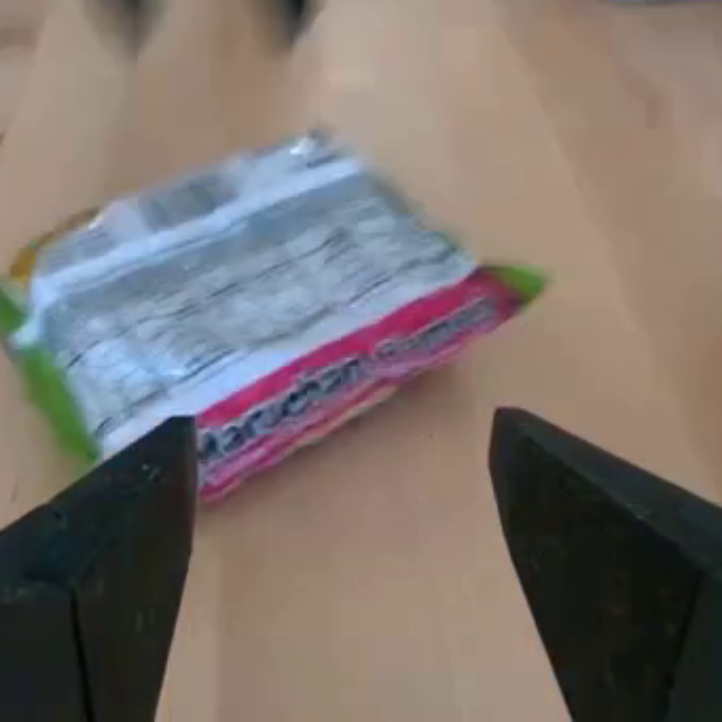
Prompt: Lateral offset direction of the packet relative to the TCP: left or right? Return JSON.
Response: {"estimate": "left"}

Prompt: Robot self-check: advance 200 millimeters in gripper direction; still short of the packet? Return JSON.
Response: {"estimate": false}

